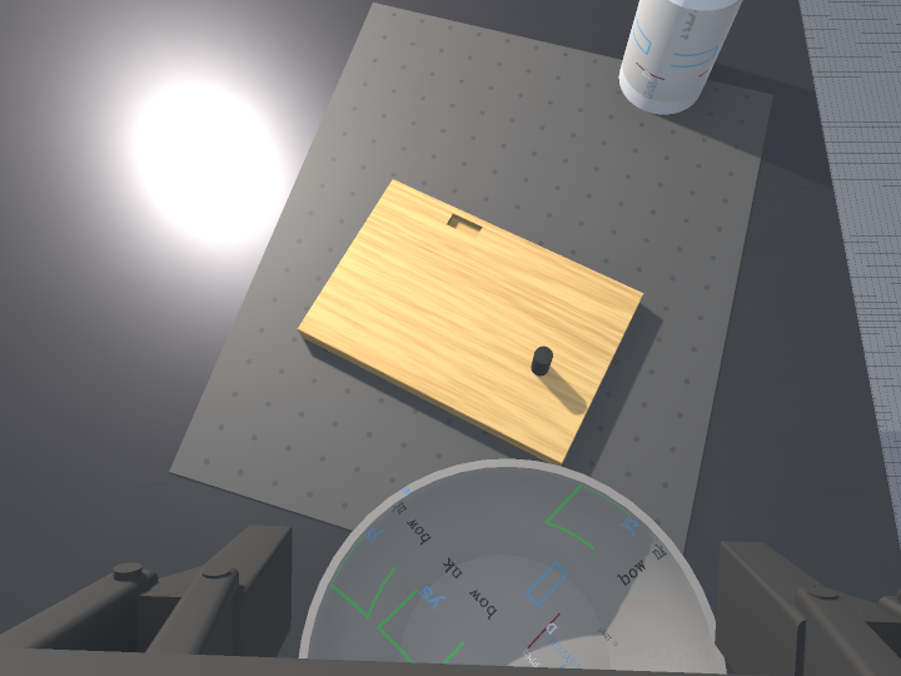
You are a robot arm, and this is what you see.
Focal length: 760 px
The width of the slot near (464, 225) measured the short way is 1.0 cm.
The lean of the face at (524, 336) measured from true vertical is 90°.
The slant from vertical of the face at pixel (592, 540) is 37°.
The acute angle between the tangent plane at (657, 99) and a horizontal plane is 89°.
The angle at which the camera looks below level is 70°.
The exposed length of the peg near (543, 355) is 2.5 cm.
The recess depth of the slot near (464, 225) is 0.6 cm.
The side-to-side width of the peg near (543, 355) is 1.2 cm.
